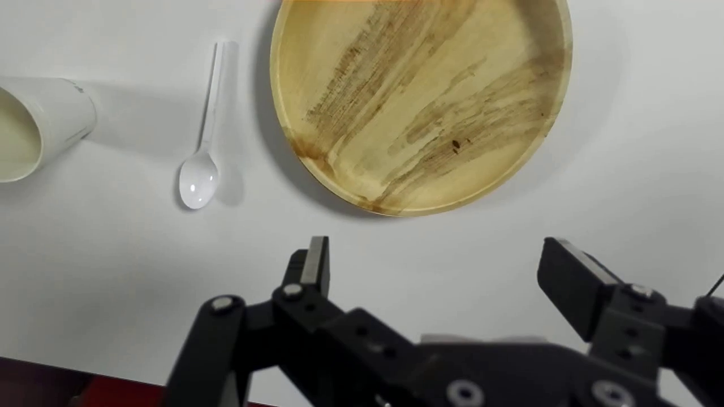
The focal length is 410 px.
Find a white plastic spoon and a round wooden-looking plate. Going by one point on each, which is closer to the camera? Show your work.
White plastic spoon: at (198, 180), depth ≈ 42.5 cm
Round wooden-looking plate: at (430, 102), depth ≈ 37.9 cm
Comparison: 37.9 < 42.5
Closer to the camera: round wooden-looking plate
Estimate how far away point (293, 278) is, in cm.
12.8
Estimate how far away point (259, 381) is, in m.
0.547
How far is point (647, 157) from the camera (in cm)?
45.8
